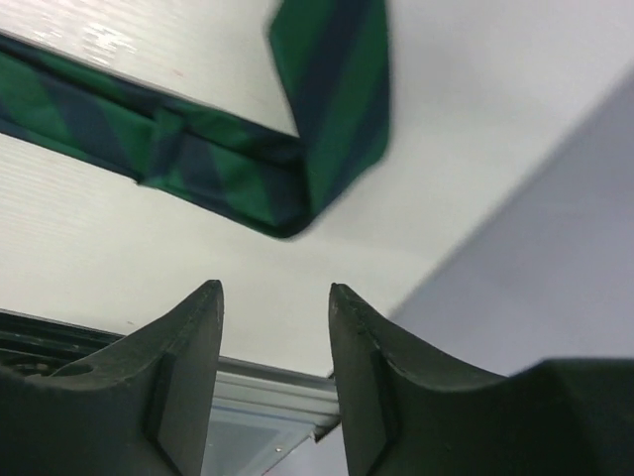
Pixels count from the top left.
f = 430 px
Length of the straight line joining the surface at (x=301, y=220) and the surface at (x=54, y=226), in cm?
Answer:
16 centimeters
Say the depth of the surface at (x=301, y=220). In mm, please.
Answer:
278 millimeters
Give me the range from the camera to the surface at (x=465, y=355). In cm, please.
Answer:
33 centimeters
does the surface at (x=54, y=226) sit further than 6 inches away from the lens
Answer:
Yep
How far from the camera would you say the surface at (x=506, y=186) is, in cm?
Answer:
29 centimeters
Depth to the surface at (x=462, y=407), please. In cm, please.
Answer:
5 centimeters
